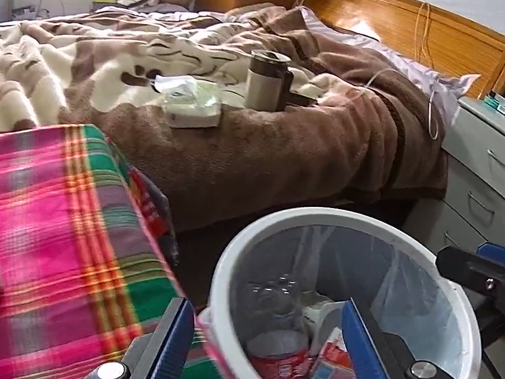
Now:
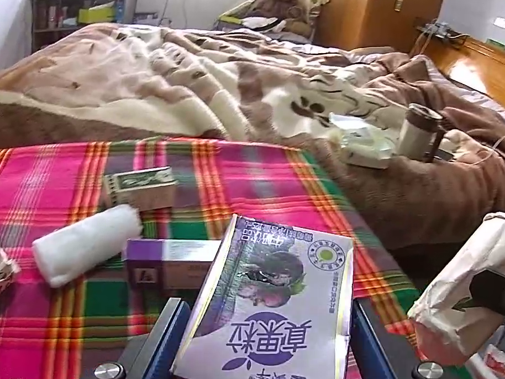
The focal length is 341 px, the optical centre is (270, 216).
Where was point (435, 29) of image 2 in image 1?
out of view
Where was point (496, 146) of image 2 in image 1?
[371, 84]
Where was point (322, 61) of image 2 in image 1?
[187, 26]
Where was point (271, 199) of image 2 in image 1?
[23, 189]
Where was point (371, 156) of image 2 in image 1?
[195, 115]
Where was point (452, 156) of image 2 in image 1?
[315, 101]
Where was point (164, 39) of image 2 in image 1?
[23, 32]
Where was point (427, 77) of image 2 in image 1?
[303, 26]
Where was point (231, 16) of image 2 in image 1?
out of view
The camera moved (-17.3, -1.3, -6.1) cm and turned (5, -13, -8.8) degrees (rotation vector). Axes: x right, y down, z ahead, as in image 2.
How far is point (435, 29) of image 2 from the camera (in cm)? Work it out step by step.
Same point in image 1: out of view, so can't triangulate
Depth by eye: about 157.2 cm
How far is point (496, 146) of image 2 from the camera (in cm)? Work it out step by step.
Same point in image 1: (371, 84)
Lens distortion: too large to triangulate
Depth by eye: about 88.3 cm
